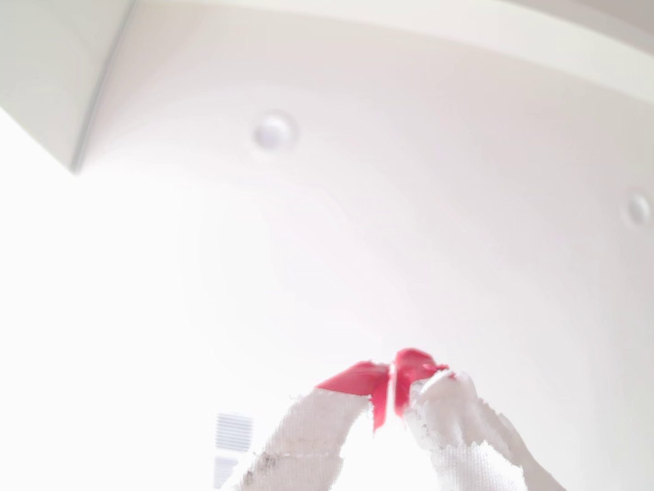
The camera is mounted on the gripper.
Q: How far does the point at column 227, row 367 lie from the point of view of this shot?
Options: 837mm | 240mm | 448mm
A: 448mm
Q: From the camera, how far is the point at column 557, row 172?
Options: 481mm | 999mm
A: 481mm
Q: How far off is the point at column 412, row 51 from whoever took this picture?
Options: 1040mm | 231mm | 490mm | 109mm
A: 490mm
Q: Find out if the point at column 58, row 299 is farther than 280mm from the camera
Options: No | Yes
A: Yes
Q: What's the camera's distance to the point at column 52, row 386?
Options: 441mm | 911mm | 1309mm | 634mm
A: 441mm
